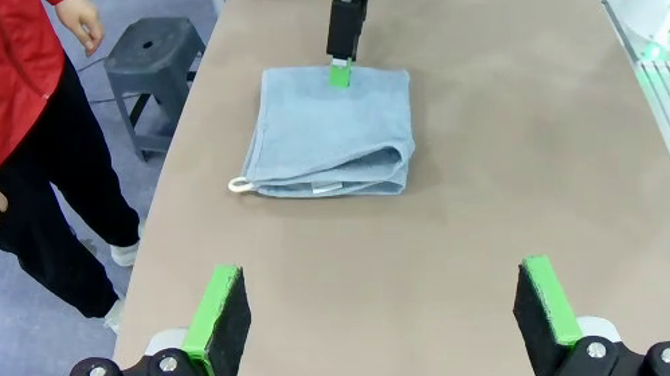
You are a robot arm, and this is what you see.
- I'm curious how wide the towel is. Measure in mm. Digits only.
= 180
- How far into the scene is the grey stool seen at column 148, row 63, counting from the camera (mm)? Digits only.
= 1330
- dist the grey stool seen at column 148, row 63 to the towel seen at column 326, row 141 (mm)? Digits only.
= 1037
